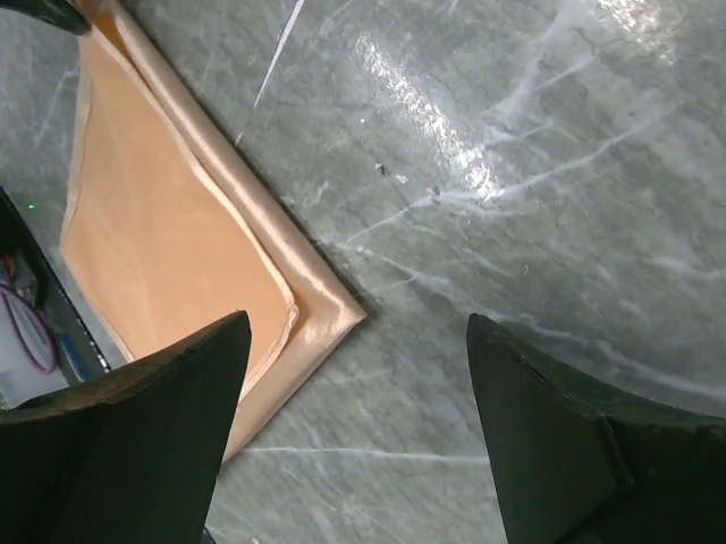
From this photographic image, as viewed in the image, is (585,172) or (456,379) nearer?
(585,172)

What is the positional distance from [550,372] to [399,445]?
133 mm

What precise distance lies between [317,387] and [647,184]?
0.576 ft

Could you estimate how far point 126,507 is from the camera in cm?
7.8

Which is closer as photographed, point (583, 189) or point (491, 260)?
point (583, 189)

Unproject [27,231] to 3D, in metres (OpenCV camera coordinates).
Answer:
(-0.351, -0.039, 0.451)

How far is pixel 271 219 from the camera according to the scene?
21.1 centimetres

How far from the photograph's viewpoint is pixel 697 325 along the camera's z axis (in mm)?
124

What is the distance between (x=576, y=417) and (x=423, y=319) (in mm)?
111

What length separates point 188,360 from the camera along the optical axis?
4.04 inches

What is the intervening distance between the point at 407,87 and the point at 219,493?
335 mm

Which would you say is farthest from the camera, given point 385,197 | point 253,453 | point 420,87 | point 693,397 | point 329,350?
point 253,453

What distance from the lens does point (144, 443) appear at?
83 mm

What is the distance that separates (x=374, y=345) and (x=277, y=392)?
0.271 feet

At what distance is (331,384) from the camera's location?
0.742 feet

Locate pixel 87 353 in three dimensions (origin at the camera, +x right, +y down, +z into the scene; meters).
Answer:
(-0.283, 0.083, 0.441)

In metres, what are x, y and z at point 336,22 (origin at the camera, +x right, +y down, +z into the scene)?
(-0.013, -0.093, 0.166)

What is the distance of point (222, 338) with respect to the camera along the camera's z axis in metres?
0.125

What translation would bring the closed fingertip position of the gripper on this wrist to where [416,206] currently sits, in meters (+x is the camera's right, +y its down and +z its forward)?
(0.022, -0.042, 0.018)

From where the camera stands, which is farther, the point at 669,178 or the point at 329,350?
the point at 329,350

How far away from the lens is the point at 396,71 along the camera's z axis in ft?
0.515

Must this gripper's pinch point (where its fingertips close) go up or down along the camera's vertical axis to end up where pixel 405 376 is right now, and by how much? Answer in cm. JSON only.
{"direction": "down", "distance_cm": 2.8}

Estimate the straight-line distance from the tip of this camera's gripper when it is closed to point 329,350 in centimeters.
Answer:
6.5

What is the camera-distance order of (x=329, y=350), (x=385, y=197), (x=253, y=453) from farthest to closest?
1. (x=253, y=453)
2. (x=329, y=350)
3. (x=385, y=197)

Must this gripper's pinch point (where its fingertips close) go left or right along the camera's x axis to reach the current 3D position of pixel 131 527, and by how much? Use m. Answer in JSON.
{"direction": "left", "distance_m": 0.039}

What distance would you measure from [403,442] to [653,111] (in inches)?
6.45

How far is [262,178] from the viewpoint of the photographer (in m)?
0.215
